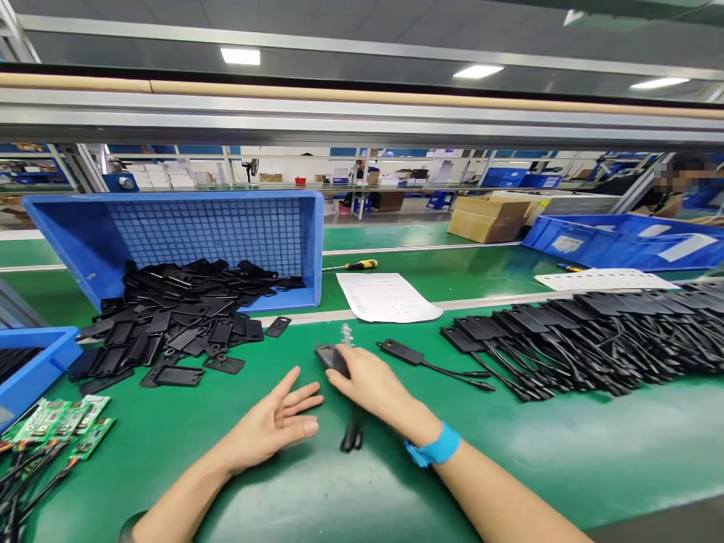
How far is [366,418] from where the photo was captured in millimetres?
344

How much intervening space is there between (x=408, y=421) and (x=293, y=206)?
0.566 metres

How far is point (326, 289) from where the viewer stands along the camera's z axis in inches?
26.67

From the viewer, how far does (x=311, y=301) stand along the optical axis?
1.898ft

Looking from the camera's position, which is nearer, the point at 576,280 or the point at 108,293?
the point at 108,293

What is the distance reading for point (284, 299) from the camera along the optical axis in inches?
22.46

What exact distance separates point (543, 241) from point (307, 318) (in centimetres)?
115.9

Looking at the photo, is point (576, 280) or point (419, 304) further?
point (576, 280)

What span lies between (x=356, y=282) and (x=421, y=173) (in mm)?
5458

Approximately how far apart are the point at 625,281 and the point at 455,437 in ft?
3.182

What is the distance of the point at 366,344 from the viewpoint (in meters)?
0.485

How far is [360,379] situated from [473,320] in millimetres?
356

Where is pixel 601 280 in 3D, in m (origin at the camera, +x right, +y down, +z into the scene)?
(0.731, 0.040, 0.958)

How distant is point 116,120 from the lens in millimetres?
233

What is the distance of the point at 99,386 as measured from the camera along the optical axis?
292 mm

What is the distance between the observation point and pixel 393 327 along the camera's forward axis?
0.544m

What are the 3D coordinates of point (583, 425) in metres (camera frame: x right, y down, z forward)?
(0.310, 0.298, 0.431)

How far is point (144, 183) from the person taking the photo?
101.30 inches

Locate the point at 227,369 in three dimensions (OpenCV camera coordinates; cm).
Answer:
(-23.2, 22.7, 37.1)

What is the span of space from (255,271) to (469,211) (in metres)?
1.048
